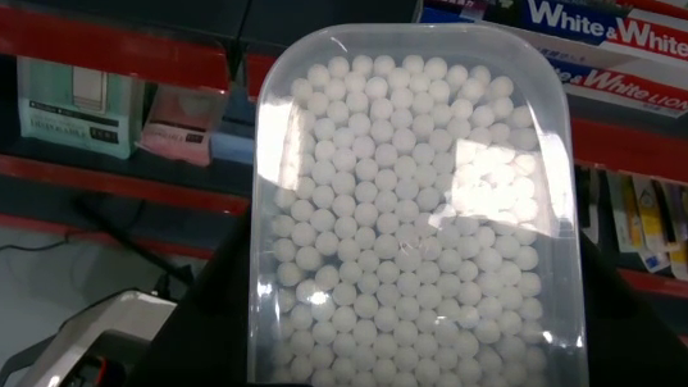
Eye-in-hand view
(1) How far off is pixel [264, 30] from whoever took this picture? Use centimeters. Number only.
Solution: 32.8
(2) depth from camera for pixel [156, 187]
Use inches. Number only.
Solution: 28.2
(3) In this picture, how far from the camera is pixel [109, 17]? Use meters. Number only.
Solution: 0.319
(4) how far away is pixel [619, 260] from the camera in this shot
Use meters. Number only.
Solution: 0.705
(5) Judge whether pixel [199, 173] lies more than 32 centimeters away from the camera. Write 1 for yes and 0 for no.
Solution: 1
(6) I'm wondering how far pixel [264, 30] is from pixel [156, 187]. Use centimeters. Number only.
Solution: 47.8
